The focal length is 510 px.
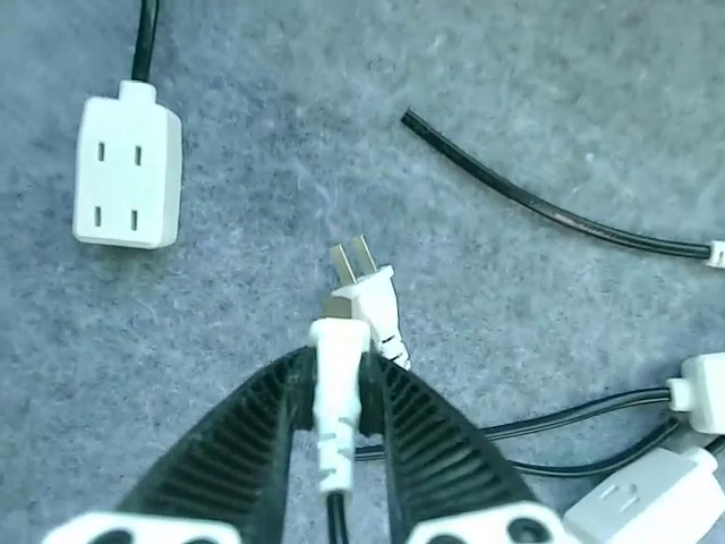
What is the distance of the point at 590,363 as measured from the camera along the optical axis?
19.5cm

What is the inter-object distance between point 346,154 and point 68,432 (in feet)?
0.481

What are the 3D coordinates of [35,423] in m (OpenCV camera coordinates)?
(-0.126, 0.056, 0.191)

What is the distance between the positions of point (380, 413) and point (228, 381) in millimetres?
98

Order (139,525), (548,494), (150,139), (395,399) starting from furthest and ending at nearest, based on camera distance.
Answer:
(548,494) → (150,139) → (395,399) → (139,525)

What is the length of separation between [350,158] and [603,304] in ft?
0.362

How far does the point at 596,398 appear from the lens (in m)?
0.195

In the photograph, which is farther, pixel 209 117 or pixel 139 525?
pixel 209 117

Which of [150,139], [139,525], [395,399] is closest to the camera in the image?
[139,525]

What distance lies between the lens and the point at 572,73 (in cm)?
19.2

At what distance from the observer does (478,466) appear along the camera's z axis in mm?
88

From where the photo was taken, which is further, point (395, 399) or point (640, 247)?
point (640, 247)

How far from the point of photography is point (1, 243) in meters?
0.189

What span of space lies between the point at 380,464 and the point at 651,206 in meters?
0.141

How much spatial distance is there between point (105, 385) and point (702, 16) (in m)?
0.264

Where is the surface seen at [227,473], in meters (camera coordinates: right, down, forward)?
(-0.025, 0.034, 0.086)

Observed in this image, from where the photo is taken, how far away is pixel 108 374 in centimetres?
19.1

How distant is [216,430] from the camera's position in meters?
0.095

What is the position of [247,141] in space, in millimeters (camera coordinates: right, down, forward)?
(-47, -49, 190)

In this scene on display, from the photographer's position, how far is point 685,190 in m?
0.194

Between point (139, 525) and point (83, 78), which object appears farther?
point (83, 78)

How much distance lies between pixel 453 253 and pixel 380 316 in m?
0.038

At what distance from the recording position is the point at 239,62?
0.190 meters
